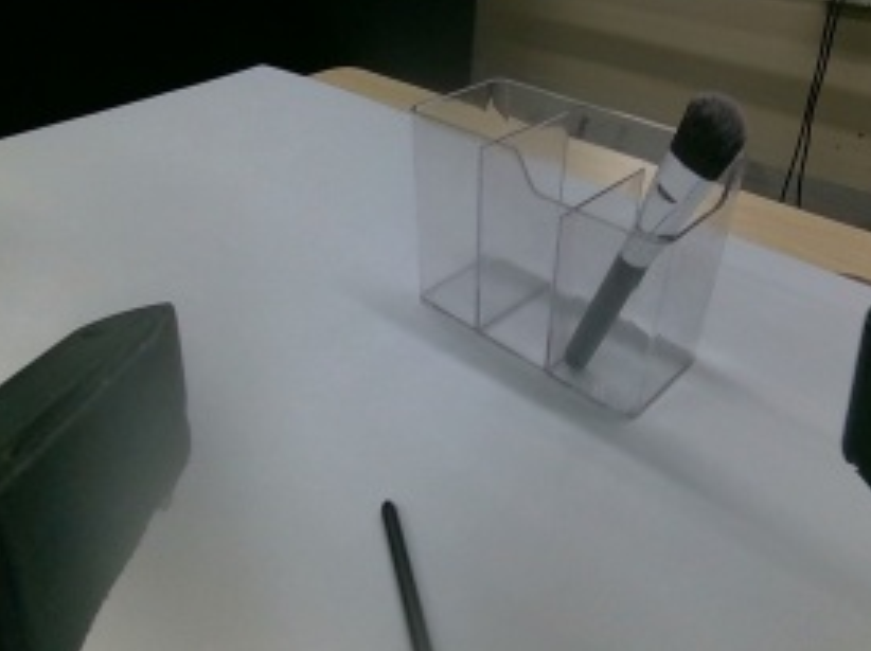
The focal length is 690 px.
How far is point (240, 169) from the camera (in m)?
0.474
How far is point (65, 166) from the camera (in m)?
0.481
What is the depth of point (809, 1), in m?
1.268
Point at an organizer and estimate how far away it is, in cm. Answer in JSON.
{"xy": [535, 192], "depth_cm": 26.3}
